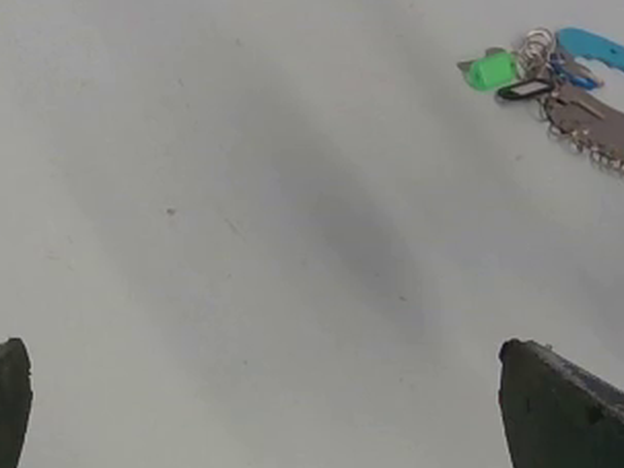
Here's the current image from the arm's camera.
1. Guess how far the keys at [618, 122] is from the lens. Answer in a sentence.
The keys at [618, 122] has a depth from the camera of 638 mm.
2. Guess how far the pale table at [122, 75] is from the lens. Answer in a sentence.
The pale table at [122, 75] has a depth from the camera of 453 mm.
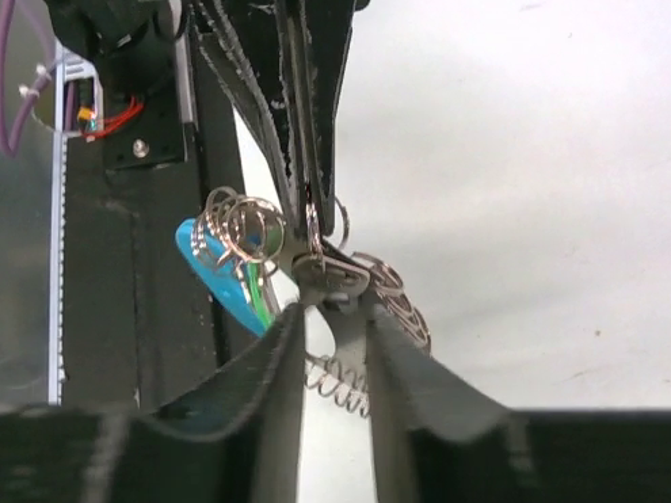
3. Guess how far the spot at pixel [63, 271] is from the lens. Answer in a sentence.
The spot at pixel [63, 271] has a depth from the camera of 433 mm.
4. Guess how far the spot at pixel [246, 372] is from the lens. Answer in a sentence.
The spot at pixel [246, 372] has a depth from the camera of 94 mm.
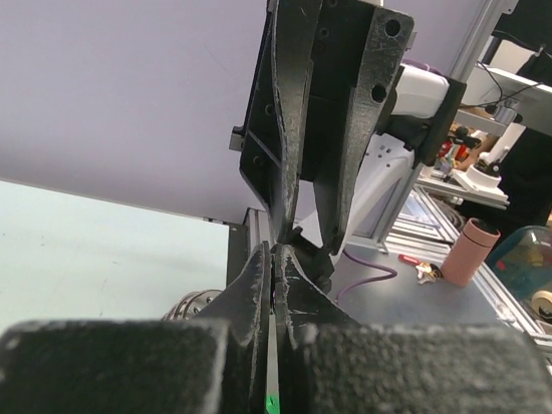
5. Guess how far the pink cup at [471, 251] is from the lens. Answer in a sentence.
The pink cup at [471, 251] has a depth from the camera of 787 mm.
6. Guess how far the person at [522, 172] is from the lens. Answer in a sentence.
The person at [522, 172] has a depth from the camera of 1314 mm.
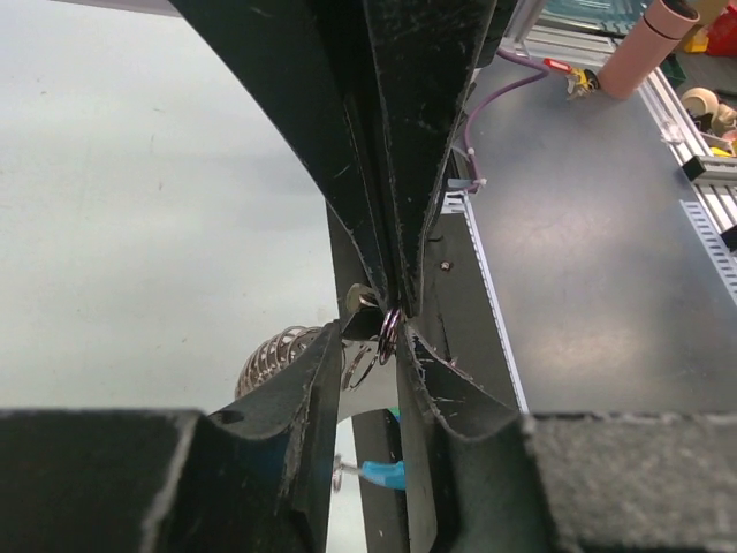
7. Guess how far the spot at pixel [593, 196] is from the lens. Answer in a sentence.
The spot at pixel [593, 196] has a depth from the camera of 582 mm.
8. Guess how far the spot at pixel [176, 45] is from the lens. Answer in a sentence.
The spot at pixel [176, 45] has a depth from the camera of 534 mm.
